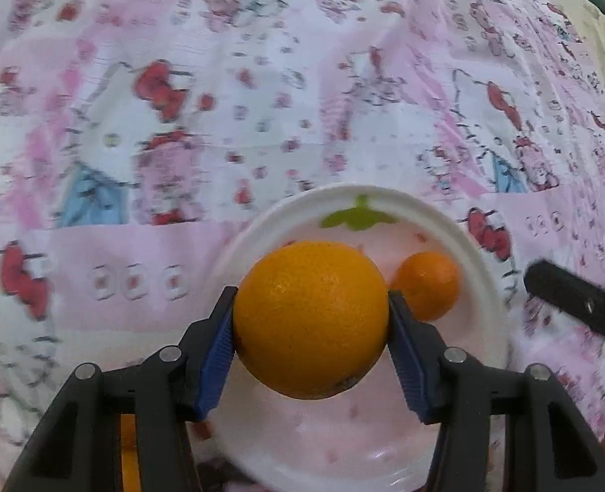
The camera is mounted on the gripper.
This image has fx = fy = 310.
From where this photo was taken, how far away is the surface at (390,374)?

Maybe 0.181 m.

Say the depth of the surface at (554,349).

It's roughly 0.209 m from the lens.

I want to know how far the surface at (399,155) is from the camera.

I'd estimate 0.209 m.

